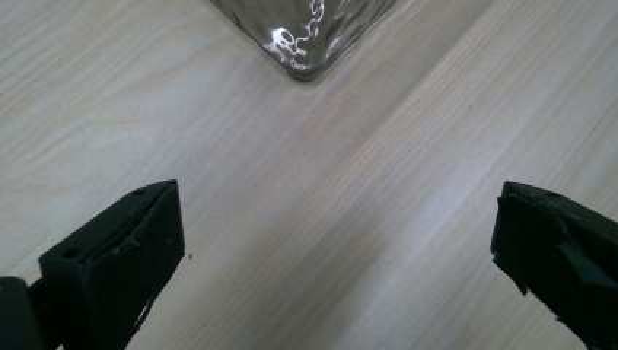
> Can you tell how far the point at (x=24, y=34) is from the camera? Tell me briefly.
About 5.7 inches.
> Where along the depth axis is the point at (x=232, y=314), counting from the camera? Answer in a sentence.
The point at (x=232, y=314) sits about 5.2 inches away.
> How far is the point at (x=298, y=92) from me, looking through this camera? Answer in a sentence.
That's 5.9 inches.
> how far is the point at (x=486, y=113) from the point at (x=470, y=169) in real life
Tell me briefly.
approx 1.2 inches
